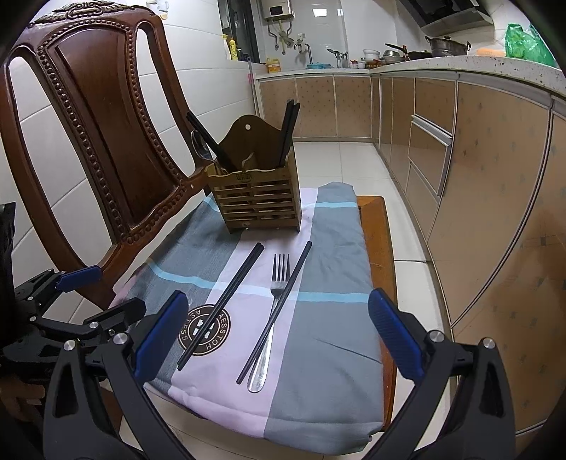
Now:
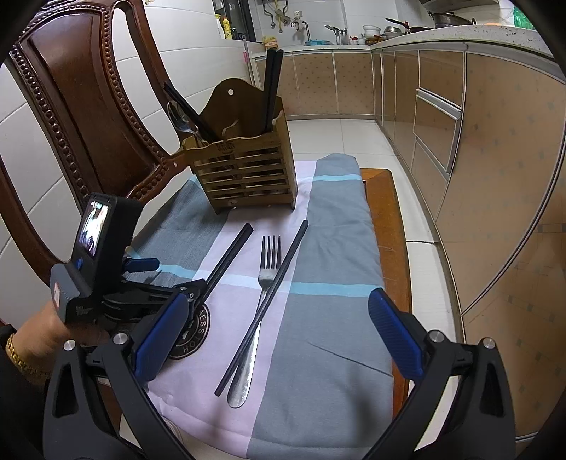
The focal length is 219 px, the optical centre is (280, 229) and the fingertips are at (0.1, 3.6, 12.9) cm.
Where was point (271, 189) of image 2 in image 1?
[280, 214]
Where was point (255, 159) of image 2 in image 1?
[268, 189]
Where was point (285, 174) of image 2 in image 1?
[293, 202]
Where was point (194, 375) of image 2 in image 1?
[218, 368]
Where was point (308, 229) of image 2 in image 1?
[311, 249]
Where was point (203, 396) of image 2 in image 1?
[226, 385]
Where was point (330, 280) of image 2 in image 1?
[330, 290]
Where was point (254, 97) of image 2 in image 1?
[270, 135]
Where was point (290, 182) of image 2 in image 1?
[297, 208]
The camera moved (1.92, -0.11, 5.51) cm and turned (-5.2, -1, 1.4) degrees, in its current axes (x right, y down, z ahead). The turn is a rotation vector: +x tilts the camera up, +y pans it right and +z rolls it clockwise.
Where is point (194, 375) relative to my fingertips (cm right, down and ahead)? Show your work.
Match in image 1: (218, 368)
Lens distortion: too large to triangulate
Depth by eye ≈ 16.8 cm
Right of the camera ≈ -8.5 cm
Down from the camera ≈ 14.4 cm
From the fingertips = (right, down, depth) − fingertips = (-8.5, 14.4, 16.8) − (0.1, 3.6, 12.9) = (-8.6, 10.8, 3.9) cm
Between the fingers? no
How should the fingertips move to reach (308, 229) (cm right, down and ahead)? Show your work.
Match in image 1: (311, 249)
Lens distortion: small
With the camera's turn undone = (311, 249) rotated by (5.2, 1, -1.4) degrees = (315, 228)
Parallax in x = 315 − 308 = 7 px, too small to triangulate
Depth by eye ≈ 29.0 cm
Right of the camera = (x − centre x) × depth ÷ focal length = (308 − 280) × 29.0 ÷ 219 = 3.7 cm
Down from the camera = (y − centre y) × depth ÷ focal length = (229 − 229) × 29.0 ÷ 219 = 0.0 cm
From the fingertips = (right, down, depth) − fingertips = (3.7, 0.0, 29.0) − (0.1, 3.6, 12.9) = (3.6, -3.6, 16.1) cm
Between the fingers? no
